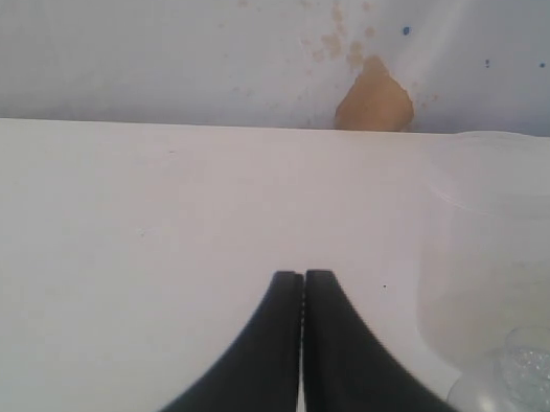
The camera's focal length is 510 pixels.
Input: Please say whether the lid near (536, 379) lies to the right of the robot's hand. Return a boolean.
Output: True
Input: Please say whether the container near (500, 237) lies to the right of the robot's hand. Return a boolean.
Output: True
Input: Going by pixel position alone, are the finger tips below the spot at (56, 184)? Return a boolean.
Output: True.
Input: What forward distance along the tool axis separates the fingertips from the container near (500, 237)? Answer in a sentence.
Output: Measured along the approach axis, the fingertips are short of the container near (500, 237) by 6.3 in.
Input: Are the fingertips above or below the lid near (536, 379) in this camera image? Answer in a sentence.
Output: In the camera image, the fingertips are above the lid near (536, 379).
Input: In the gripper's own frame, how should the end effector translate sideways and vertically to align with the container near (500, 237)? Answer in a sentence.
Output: In the gripper frame, pointing the fingers straight at the container near (500, 237) calls for a shift of 4.5 in to the right and 2.8 in down.
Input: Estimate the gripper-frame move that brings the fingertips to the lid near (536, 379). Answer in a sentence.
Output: The hand-frame displacement from the fingertips to the lid near (536, 379) is 5.0 in to the right, 5.2 in down and 4.6 in forward.
